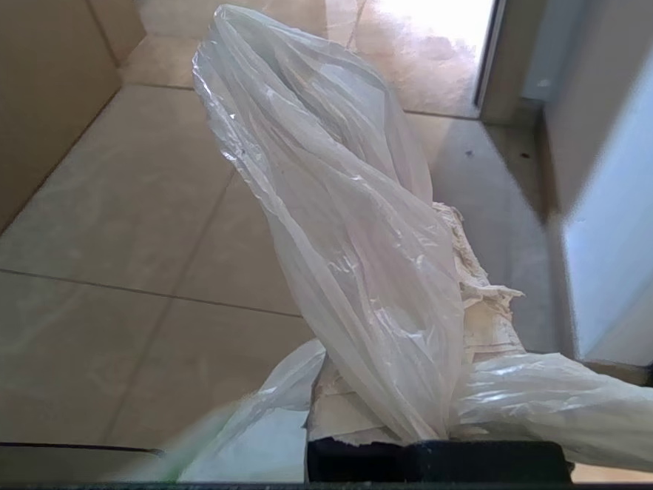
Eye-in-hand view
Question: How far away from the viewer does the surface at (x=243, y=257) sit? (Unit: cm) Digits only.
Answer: 95.2

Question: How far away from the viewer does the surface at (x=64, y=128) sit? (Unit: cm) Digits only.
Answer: 114.2

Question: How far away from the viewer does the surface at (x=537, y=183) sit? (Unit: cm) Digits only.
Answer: 103.4

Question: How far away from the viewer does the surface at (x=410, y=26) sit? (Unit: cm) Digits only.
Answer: 147.3

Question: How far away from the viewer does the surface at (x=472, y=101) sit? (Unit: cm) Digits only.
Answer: 122.3

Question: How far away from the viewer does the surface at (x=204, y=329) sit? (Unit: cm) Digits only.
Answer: 86.2

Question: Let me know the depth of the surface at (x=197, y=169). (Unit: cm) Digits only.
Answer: 111.6

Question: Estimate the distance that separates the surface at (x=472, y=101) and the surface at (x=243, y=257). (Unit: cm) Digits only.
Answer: 72.8

